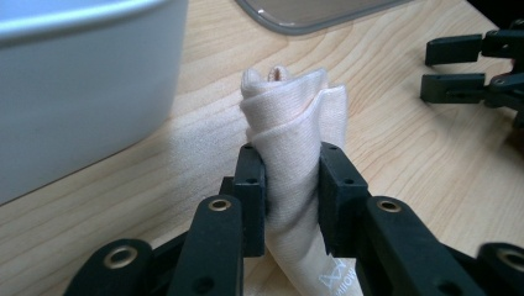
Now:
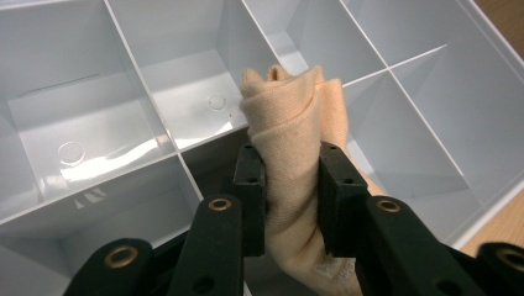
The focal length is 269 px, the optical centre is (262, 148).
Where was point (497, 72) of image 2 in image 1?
out of view
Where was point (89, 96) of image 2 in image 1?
out of view
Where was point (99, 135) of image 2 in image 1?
out of view
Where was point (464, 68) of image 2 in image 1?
out of view
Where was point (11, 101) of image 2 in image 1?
out of view
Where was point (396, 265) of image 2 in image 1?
on the gripper
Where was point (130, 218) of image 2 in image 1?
out of view
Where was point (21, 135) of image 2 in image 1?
out of view
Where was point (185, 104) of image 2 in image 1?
out of view
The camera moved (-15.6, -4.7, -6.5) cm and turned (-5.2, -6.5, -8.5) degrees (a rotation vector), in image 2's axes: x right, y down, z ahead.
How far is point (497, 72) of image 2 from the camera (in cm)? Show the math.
In image 1: out of view, so can't triangulate
Estimated depth ~ 15.7 cm
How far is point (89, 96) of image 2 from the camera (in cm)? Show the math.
In image 1: out of view, so can't triangulate
Estimated depth ~ 15.2 cm
